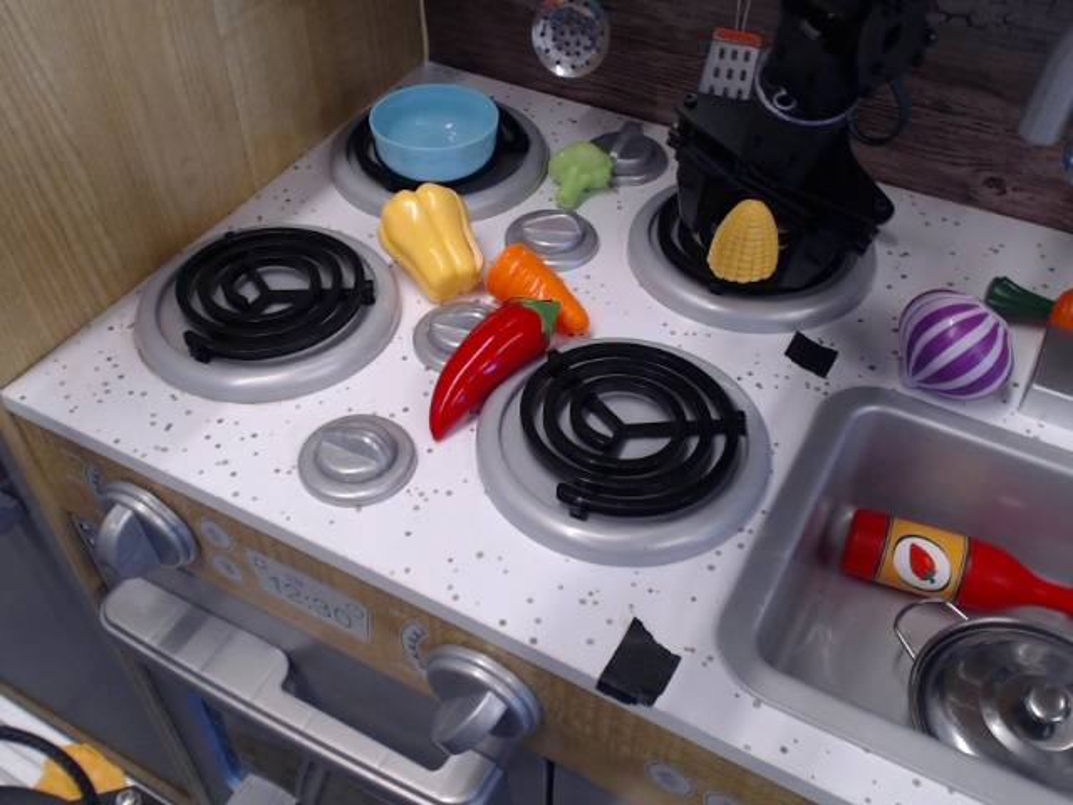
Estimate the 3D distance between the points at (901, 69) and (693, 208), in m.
0.12
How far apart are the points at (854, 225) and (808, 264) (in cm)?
2.7
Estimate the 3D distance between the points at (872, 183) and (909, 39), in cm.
7.9
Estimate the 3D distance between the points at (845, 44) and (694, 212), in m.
0.14
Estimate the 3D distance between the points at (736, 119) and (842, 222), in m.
0.06
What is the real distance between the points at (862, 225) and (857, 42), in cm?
9.7
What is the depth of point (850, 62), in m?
0.35
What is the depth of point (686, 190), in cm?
46.2
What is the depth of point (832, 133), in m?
0.41
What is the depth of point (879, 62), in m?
0.35
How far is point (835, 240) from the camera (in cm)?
42.8
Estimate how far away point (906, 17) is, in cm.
33.1
